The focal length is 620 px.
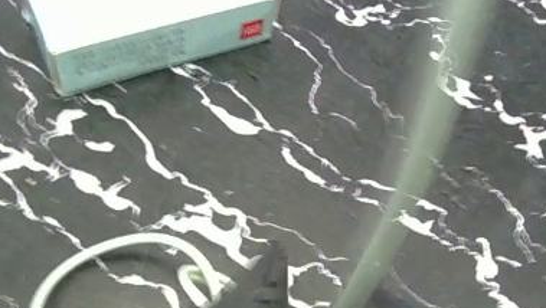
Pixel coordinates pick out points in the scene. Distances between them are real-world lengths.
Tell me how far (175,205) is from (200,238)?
0.020 m

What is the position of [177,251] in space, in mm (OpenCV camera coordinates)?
(-41, 42, 273)

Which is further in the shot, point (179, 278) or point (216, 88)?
point (216, 88)

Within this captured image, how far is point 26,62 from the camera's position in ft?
1.042

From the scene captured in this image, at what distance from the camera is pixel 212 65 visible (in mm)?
330

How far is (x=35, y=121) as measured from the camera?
0.983 feet

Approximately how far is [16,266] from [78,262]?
0.95 inches

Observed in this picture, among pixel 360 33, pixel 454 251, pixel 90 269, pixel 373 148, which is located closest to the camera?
pixel 90 269

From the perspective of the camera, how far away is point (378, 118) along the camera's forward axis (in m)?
0.324

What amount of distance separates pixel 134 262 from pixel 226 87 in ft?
0.340

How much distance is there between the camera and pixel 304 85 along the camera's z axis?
33.0 cm

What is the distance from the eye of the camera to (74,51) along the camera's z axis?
0.287m

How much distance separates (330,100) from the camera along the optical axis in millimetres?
327

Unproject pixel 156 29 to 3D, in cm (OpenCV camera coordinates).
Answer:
(-5.4, -5.8, 30.0)

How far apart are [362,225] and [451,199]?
50 millimetres

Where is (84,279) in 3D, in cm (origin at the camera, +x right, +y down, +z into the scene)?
(-7.7, 5.2, 26.2)

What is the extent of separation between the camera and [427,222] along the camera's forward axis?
0.964 ft

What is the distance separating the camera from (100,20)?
294 mm

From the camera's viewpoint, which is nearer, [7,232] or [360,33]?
[7,232]

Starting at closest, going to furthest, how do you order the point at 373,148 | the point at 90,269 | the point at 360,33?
the point at 90,269
the point at 373,148
the point at 360,33

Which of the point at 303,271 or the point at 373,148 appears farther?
the point at 373,148

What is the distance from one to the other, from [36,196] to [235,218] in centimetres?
8.7

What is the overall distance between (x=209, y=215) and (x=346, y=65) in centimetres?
11.7
